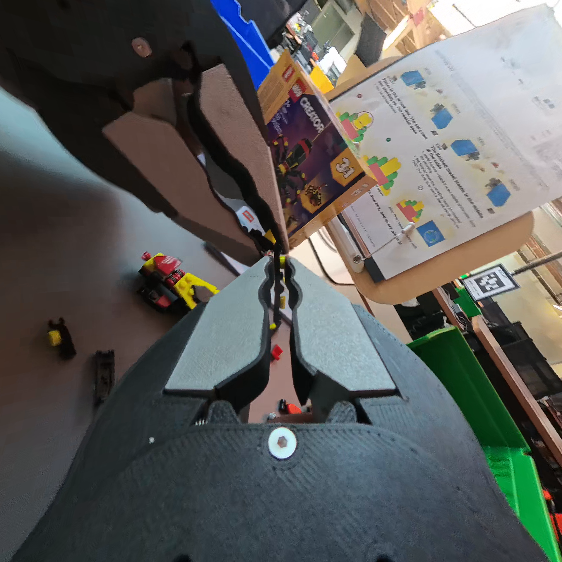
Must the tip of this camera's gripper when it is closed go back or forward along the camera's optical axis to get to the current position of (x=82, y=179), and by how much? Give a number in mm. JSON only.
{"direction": "forward", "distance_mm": 22}

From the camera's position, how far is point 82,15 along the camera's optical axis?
0.270 feet

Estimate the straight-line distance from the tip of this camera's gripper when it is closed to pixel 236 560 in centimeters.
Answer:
13.0

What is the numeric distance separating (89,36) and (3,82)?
0.036m

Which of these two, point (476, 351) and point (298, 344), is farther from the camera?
point (476, 351)

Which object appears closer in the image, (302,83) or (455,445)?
(455,445)

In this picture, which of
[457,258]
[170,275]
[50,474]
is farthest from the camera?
[457,258]

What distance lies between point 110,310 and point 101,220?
7.0cm

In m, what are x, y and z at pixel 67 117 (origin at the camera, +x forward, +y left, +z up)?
(0.087, 0.079, 0.060)

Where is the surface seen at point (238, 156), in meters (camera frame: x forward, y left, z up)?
(0.123, 0.022, 0.065)

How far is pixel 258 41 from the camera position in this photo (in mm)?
439

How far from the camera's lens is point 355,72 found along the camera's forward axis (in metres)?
1.821

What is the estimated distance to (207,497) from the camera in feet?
0.139

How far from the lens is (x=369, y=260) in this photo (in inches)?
12.85

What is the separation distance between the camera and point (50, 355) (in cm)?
11.9

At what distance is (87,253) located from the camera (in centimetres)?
15.3

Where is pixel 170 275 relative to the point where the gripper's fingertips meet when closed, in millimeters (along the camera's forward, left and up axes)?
(17, 79, -10)

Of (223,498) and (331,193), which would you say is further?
(331,193)

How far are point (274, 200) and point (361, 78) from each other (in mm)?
374

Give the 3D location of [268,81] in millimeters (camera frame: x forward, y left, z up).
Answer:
(310, 16, 262)

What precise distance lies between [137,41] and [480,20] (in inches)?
307.95

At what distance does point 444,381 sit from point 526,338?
2563mm

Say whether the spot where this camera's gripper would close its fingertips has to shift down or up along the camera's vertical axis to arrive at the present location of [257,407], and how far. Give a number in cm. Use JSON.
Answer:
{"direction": "down", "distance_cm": 11.5}

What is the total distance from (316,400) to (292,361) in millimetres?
15

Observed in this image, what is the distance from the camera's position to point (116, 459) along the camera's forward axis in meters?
0.050

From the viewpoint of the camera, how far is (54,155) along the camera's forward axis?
16.9 cm

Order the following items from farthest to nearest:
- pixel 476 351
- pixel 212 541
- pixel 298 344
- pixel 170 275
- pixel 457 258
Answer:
pixel 476 351
pixel 457 258
pixel 170 275
pixel 298 344
pixel 212 541
